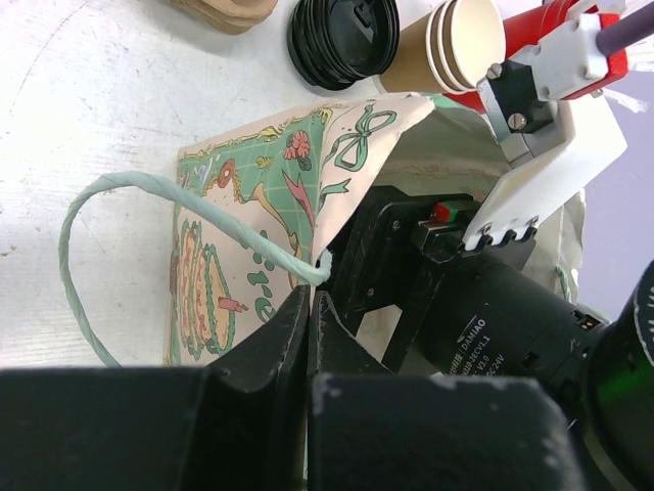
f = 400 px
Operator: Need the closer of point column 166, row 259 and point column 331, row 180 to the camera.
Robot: point column 331, row 180
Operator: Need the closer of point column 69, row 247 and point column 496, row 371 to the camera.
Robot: point column 496, row 371
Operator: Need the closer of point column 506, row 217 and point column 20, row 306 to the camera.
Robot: point column 506, row 217
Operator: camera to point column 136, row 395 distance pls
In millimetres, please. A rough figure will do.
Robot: 32
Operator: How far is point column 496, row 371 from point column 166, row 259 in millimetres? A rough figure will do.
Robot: 277
